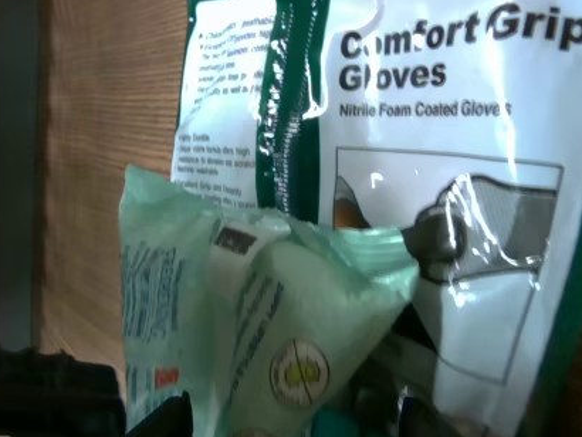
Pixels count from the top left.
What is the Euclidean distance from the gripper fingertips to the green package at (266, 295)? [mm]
27 mm

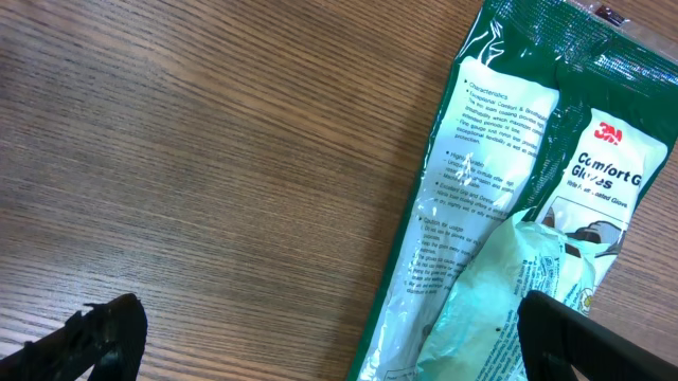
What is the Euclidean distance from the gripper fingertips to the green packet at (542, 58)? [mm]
152 mm

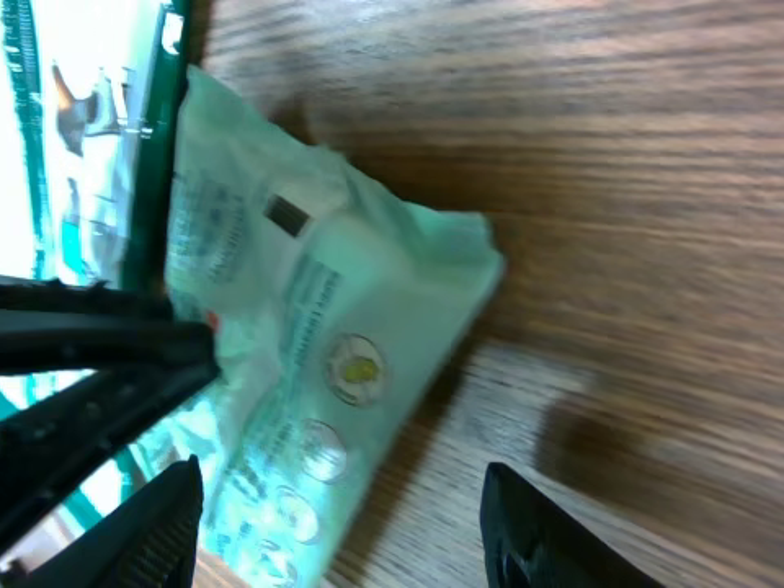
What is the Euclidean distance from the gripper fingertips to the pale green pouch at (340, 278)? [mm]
37 mm

